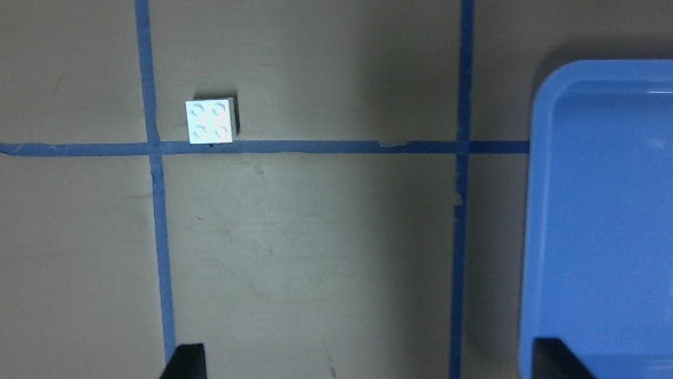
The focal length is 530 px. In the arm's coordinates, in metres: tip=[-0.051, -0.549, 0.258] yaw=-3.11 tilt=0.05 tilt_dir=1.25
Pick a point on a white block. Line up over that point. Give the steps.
White block: at (211, 124)
Going straight down, the gripper lands at: (347, 181)
Error right in the image ≈ -0.100 m
Error up in the image ≈ 0.049 m
Image right, in the arm's axes = (cos(yaw), sin(yaw)) = (cos(-3.11), sin(-3.11)) = (-1.000, -0.032)
Image up, in the arm's axes = (-sin(yaw), cos(yaw)) = (0.032, -1.000)
Move = error right · image right + error up · image up = -0.100 · (-1.000, -0.032) + 0.049 · (0.032, -1.000) = (0.102, -0.046) m
Goal = tip + move = (-0.051, -0.549) + (0.102, -0.046) = (0.051, -0.595) m
Length of the move = √(0.102² + (-0.046)²) = 0.112 m
Lined up to begin with (within 0.02 m)? 0.112 ≥ 0.02, so no
